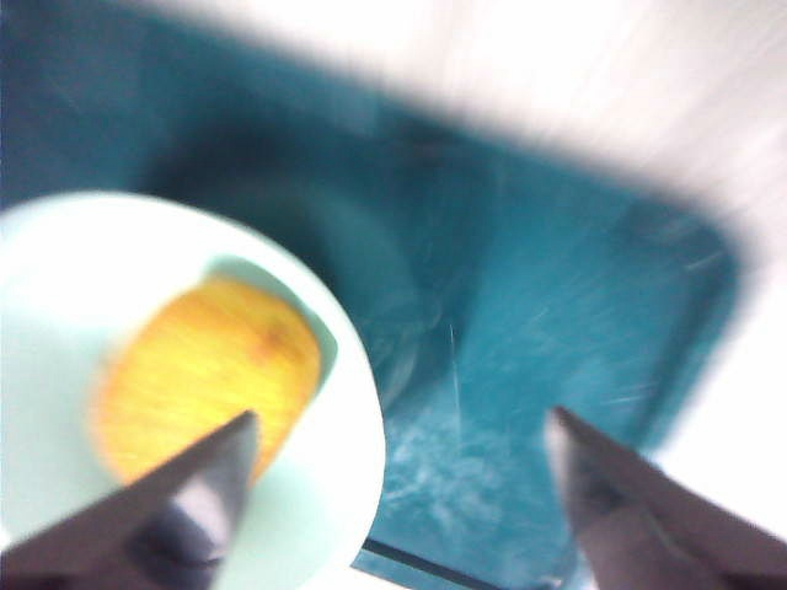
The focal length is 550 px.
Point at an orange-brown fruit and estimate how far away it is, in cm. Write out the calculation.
Position in the image: (228, 350)
Edge pixels: (129, 344), (283, 441)
Apparent size = √((283 − 129)² + (441 − 344)²) = 182 px
True size ≈ 5.0 cm
Depth = focal length × true size ÷ apparent size = 550 × 5.0 ÷ 182 = 15.1 cm
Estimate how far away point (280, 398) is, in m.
0.158
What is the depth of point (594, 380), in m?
0.186
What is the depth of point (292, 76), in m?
0.166
